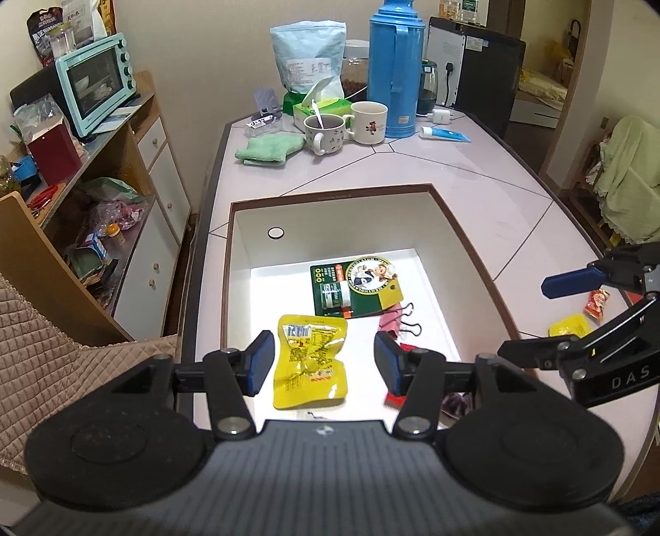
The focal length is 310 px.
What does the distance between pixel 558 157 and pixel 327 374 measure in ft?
7.995

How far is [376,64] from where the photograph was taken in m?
0.574

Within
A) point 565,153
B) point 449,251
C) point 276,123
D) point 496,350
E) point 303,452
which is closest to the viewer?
point 303,452

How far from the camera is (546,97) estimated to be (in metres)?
2.427

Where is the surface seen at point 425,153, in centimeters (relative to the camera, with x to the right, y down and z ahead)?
(23.0, -24.8, 64.3)

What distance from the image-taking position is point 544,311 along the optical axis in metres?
0.368

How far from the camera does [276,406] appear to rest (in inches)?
11.63

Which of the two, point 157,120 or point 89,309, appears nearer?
point 89,309

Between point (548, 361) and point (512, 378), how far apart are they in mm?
86

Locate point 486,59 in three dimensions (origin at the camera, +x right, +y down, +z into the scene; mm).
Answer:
(588, -742, 824)

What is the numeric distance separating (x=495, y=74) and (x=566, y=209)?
0.686m

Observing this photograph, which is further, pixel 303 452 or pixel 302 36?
pixel 302 36

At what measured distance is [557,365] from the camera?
12.1 cm

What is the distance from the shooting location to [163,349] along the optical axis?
2.202 ft

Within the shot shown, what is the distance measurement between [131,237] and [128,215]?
0.264 ft

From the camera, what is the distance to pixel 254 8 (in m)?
0.865

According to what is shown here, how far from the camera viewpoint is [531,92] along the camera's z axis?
2408 mm

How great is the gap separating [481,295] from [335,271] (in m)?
0.201

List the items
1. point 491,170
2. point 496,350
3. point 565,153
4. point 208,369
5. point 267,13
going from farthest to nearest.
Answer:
1. point 565,153
2. point 267,13
3. point 491,170
4. point 496,350
5. point 208,369

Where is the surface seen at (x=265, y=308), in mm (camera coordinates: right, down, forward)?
(-75, 57, 381)

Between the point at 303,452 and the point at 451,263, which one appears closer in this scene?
the point at 303,452

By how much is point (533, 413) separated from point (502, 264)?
1.454 feet

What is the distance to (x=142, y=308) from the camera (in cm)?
91.5
